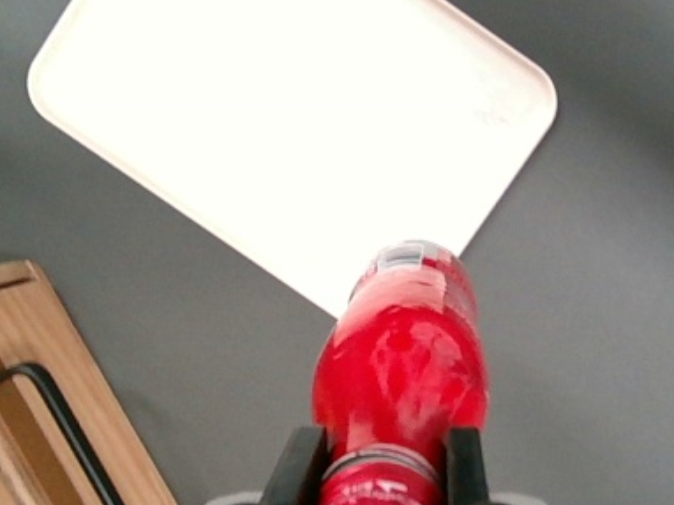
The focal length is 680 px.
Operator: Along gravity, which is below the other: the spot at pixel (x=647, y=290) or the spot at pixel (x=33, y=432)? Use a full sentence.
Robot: Of the spot at pixel (x=647, y=290) and the spot at pixel (x=33, y=432), the spot at pixel (x=647, y=290) is lower.
